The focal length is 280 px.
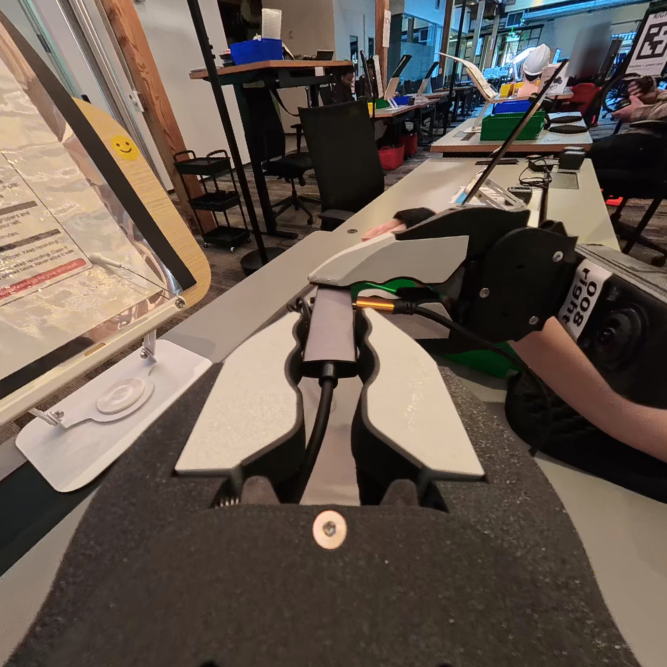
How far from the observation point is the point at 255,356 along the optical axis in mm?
97

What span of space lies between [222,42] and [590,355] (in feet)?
21.382

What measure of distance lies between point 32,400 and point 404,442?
337 mm

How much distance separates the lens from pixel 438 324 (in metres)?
0.178

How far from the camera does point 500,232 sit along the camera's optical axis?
15.4 cm

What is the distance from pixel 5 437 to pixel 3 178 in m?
1.501

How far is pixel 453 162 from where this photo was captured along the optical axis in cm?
152.2

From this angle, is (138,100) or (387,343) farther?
(138,100)

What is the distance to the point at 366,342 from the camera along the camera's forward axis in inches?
4.10

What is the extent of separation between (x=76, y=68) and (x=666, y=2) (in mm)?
4580

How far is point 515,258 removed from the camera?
157 millimetres

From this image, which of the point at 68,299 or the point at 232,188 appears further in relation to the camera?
the point at 232,188

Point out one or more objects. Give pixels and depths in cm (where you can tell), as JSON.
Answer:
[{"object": "bare forearm", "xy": [595, 404], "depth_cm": 26.6}, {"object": "grey hub", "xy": [331, 326], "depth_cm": 13.1}, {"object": "white stand", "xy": [108, 408], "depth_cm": 39.1}, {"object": "black cable", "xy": [469, 334]}, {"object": "grey table", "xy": [426, 195], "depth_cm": 115.1}]

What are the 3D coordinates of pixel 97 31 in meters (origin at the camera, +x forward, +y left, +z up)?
(3.087, 2.600, 3.328)

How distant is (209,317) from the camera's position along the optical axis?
0.561 metres

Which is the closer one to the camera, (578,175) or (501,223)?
(501,223)

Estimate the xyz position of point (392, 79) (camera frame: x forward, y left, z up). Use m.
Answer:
(3.639, -0.761, 3.305)

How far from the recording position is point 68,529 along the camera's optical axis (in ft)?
0.956
